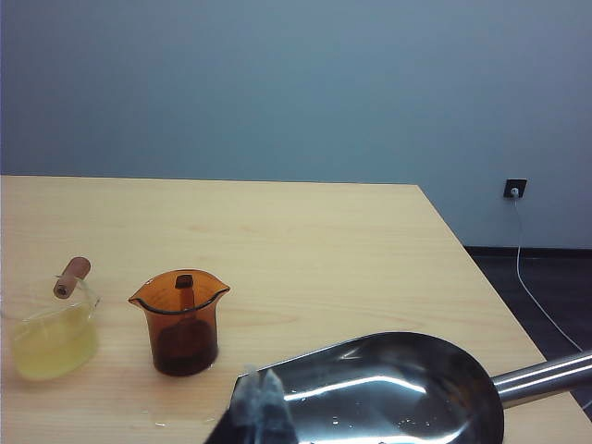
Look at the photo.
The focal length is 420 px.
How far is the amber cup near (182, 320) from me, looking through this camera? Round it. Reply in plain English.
0.30 m, roughly.
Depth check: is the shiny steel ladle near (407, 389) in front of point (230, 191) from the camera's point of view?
yes
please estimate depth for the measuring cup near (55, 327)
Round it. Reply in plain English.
0.32 m or so.
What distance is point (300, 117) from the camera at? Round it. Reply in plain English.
1.77 m from the camera.
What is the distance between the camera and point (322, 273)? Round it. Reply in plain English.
Roughly 0.46 m.
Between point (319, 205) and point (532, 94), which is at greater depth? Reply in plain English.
Point (532, 94) is more distant.
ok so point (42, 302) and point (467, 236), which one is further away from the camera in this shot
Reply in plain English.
Point (467, 236), I'd say.
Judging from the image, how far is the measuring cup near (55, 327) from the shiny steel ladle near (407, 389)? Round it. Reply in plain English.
It comes to 0.26 m.
